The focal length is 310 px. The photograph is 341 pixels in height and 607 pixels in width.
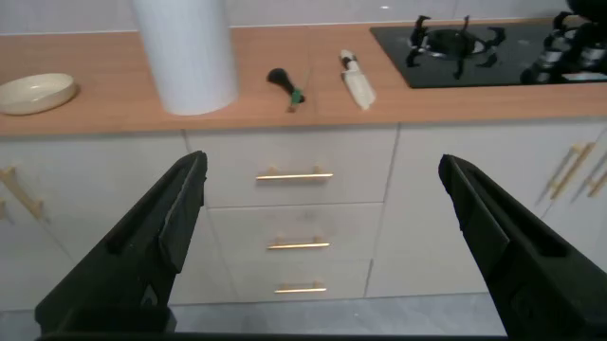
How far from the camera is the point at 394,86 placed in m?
0.564

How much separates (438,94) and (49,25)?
1.073 meters

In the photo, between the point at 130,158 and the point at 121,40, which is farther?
the point at 121,40

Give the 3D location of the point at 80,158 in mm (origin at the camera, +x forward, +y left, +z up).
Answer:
(539, 387, 20)

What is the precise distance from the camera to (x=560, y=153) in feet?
1.860

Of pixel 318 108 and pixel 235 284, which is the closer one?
pixel 318 108

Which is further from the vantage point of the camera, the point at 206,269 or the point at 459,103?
the point at 206,269

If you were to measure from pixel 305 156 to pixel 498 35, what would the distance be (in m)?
0.556

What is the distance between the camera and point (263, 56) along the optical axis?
0.685 metres

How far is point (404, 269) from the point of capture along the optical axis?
802 mm

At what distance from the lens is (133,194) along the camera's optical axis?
599 millimetres

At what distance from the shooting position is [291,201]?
61.9 cm

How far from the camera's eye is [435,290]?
882mm

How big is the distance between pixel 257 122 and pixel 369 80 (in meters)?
0.234

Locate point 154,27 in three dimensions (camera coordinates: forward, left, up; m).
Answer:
(0.412, 0.197, 0.189)

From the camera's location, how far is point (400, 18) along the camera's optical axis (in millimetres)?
895

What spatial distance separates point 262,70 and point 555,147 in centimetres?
55.8

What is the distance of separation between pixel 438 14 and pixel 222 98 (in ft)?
2.401

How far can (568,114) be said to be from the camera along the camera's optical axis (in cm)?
49.9

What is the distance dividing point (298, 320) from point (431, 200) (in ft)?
1.805

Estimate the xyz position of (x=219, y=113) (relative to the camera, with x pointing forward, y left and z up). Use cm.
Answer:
(49.2, 13.1, 9.0)
